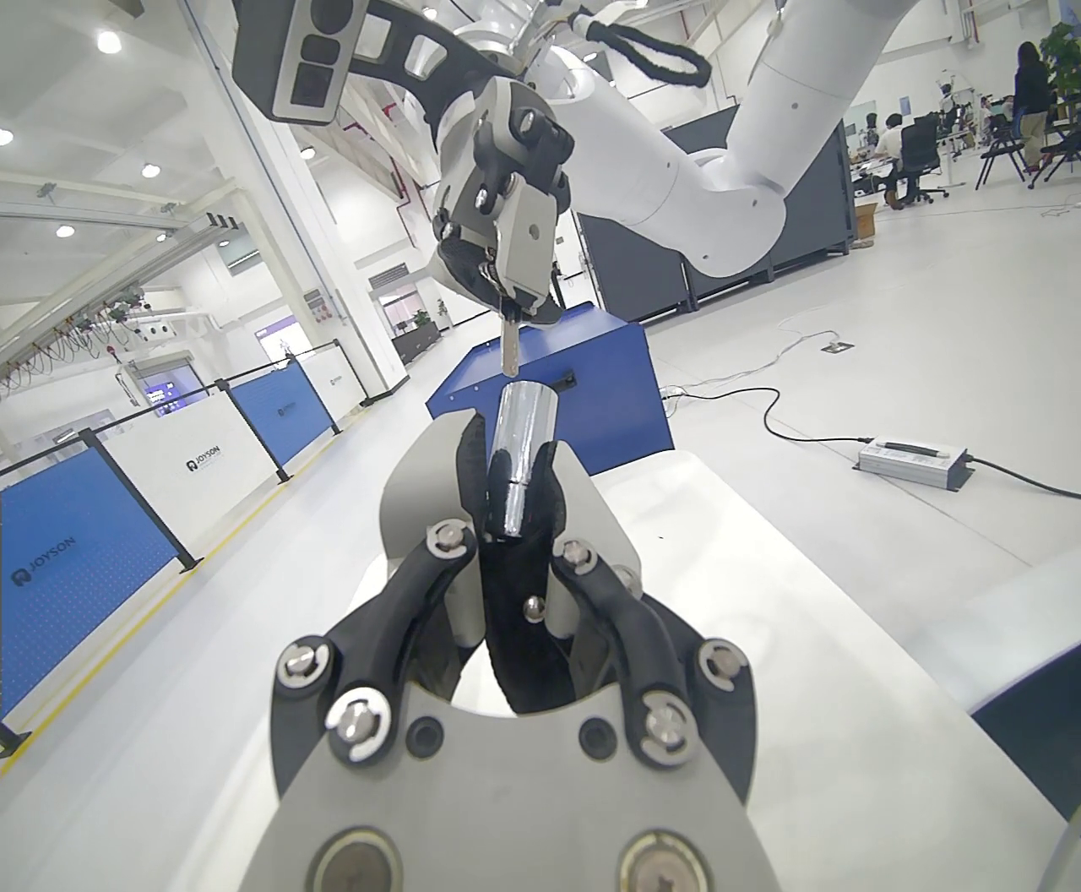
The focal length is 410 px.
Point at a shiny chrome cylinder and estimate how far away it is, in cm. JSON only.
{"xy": [527, 404], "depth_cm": 12.1}
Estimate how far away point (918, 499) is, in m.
1.12
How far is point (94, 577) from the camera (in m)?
2.41
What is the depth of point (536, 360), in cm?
71.0
